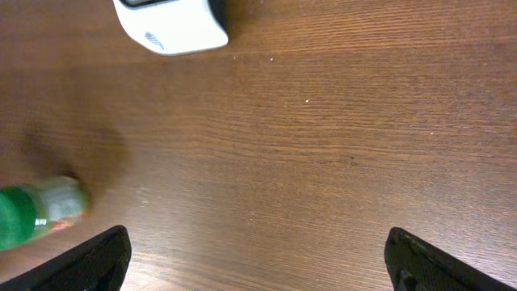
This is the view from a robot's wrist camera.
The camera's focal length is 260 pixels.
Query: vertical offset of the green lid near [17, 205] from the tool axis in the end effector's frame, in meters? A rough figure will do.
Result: Down: 0.10 m.
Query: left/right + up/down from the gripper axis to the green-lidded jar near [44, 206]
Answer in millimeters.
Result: Left: 243 mm and down: 116 mm.
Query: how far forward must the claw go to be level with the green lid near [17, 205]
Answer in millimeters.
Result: 152 mm.
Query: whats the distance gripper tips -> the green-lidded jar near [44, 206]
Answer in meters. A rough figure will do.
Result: 0.32 m.
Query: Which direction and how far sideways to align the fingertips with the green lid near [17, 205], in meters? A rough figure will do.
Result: Left: 0.26 m.
